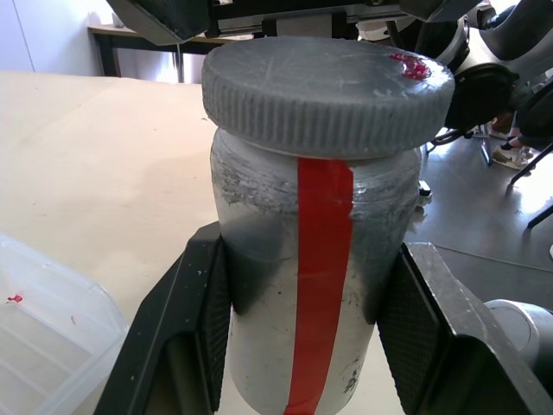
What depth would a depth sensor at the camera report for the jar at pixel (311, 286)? around 68 millimetres
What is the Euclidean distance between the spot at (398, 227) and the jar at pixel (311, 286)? around 21 millimetres
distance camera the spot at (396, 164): around 62 millimetres
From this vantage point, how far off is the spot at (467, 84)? around 289 millimetres
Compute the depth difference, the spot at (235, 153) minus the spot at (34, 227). around -190 millimetres
